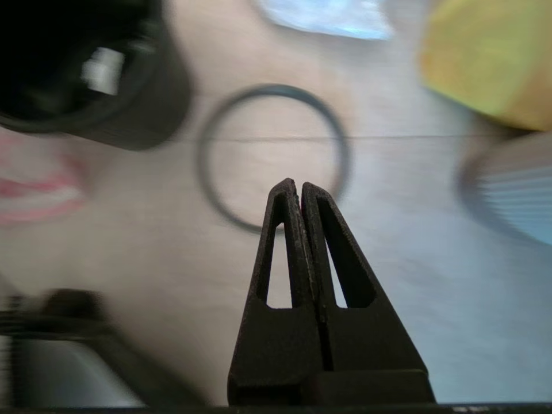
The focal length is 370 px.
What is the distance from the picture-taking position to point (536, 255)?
0.622m

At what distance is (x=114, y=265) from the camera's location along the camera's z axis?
2.073 ft

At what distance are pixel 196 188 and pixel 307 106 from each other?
236 millimetres

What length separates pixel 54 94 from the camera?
1.864ft

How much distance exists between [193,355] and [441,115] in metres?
0.588

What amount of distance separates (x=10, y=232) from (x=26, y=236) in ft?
0.100

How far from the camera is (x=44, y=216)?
636 mm

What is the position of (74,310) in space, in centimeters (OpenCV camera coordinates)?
(-30.1, 15.4, 54.1)

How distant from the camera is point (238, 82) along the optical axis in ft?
2.072

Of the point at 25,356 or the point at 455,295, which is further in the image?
the point at 455,295

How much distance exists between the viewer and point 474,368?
0.619 m

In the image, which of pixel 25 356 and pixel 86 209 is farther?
pixel 86 209

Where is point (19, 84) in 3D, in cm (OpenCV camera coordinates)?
(-34.6, -16.5, 48.6)

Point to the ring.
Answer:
(272, 154)

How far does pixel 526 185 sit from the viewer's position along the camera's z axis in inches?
17.50

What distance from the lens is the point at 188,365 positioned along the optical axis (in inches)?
24.69

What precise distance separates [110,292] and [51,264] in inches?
4.58
